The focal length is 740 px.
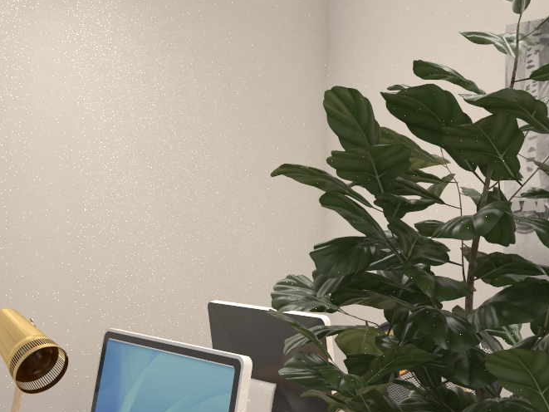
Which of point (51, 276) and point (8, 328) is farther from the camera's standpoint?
point (51, 276)

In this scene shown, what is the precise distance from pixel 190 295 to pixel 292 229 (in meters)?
0.70

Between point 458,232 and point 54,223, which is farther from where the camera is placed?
point 54,223

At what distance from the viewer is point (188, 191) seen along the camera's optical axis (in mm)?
3283

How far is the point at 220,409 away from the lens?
4.61ft

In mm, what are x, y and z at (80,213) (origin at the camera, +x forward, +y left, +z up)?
(2925, 751, -30)

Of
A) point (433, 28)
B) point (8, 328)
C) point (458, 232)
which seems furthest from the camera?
point (433, 28)

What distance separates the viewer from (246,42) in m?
3.51

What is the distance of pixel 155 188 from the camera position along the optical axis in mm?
3165

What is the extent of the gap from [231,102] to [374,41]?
0.82 metres

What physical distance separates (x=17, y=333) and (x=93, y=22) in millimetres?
1557

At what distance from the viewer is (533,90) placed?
300cm

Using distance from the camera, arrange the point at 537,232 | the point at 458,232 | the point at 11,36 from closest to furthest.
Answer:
the point at 458,232 < the point at 537,232 < the point at 11,36

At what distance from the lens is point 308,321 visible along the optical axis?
197 cm

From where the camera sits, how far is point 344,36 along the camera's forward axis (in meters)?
3.83

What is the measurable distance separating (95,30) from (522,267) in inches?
100

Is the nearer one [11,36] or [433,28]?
[11,36]

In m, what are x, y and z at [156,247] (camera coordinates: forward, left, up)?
(3.17, 0.50, -0.17)

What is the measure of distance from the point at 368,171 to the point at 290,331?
1337 mm

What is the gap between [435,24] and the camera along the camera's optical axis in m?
3.42

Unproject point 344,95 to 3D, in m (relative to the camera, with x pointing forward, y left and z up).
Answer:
(0.75, -0.07, 0.11)

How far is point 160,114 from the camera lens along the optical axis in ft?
10.4

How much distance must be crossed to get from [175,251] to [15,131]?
33.4 inches
